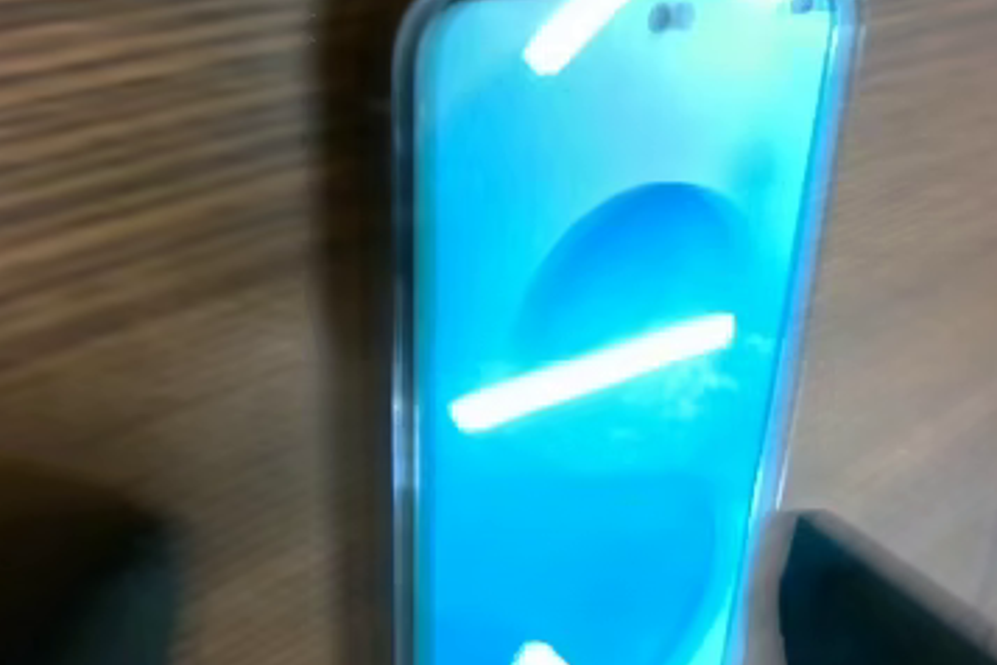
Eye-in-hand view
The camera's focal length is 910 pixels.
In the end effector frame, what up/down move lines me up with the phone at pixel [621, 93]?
up: 4.2 cm
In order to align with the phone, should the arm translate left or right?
right
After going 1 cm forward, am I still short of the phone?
yes
